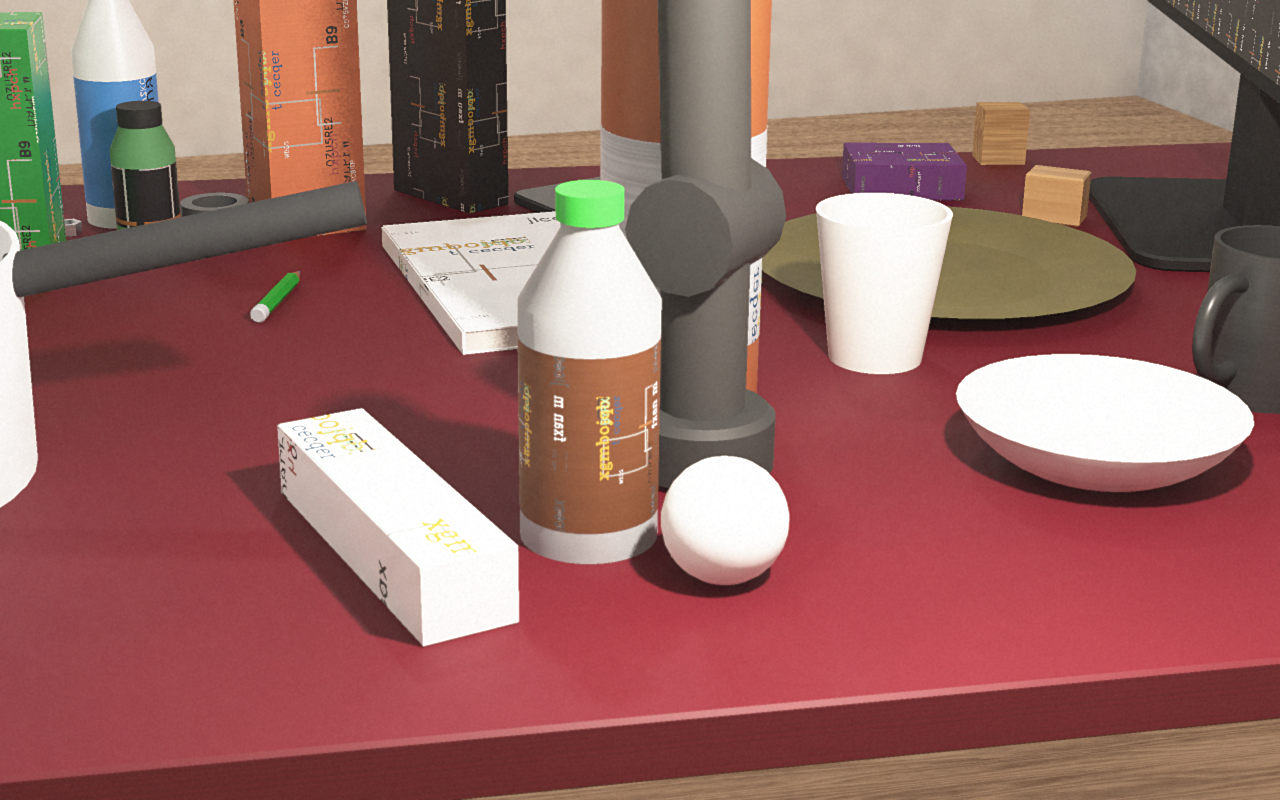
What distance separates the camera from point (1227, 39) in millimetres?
1352

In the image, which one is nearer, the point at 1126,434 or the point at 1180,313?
the point at 1126,434

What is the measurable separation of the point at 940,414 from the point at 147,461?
423mm

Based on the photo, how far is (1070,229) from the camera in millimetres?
1308

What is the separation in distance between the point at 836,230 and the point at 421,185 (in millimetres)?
461

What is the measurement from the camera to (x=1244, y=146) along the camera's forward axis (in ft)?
4.39

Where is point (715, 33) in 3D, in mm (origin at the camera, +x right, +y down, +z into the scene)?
(34, -167, 846)

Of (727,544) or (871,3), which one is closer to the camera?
(727,544)

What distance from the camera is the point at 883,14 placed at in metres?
4.96

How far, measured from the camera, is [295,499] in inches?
35.12

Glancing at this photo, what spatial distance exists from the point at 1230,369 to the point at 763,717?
1.398 ft

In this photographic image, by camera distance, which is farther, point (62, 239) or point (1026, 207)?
point (1026, 207)

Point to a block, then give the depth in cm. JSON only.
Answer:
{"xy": [1057, 195], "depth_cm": 136.4}

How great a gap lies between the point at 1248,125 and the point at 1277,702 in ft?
2.16

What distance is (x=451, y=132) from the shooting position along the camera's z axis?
136.9cm

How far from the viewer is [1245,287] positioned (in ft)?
3.30

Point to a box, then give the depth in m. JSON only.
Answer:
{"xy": [399, 526], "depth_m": 0.792}

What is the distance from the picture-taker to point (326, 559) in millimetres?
845

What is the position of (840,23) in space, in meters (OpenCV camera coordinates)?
(0.533, -1.001, 4.929)
